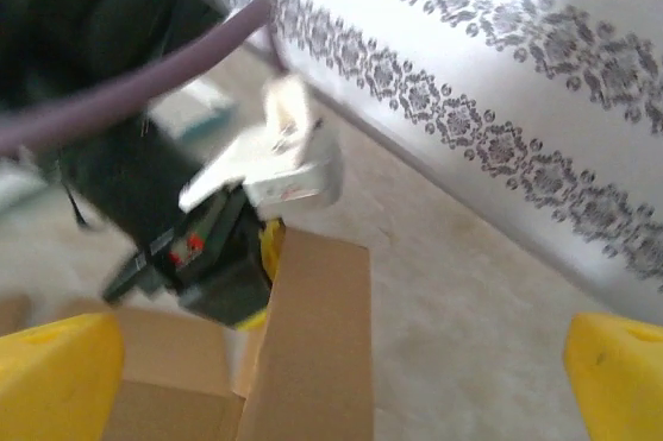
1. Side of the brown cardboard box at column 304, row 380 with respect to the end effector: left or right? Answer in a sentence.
In the photo, the brown cardboard box at column 304, row 380 is found to the left of the gripper.
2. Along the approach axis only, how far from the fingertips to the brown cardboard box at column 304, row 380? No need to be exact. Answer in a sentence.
The brown cardboard box at column 304, row 380 lies ahead of the gripper tips, along the gripper axis, by 59 mm.
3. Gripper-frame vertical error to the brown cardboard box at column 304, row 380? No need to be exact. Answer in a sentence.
In the wrist view, the vertical jog that puts the tool tip in line with the brown cardboard box at column 304, row 380 is 85 mm down.
